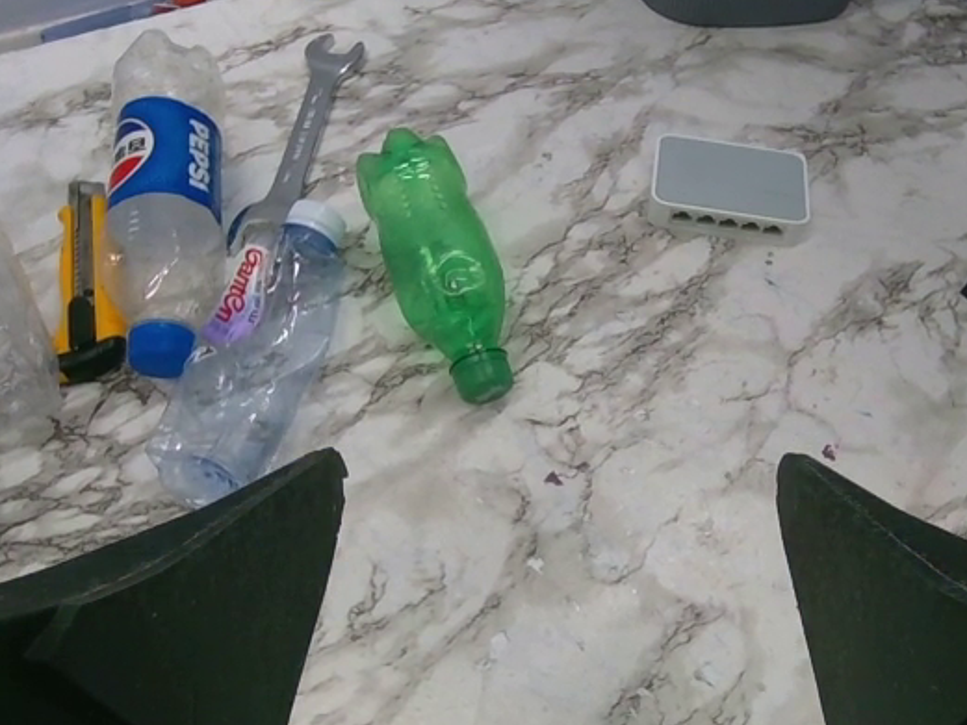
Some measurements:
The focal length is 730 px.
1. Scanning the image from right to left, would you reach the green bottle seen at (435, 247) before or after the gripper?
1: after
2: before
1
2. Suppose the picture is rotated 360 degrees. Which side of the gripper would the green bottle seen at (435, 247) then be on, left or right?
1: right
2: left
2
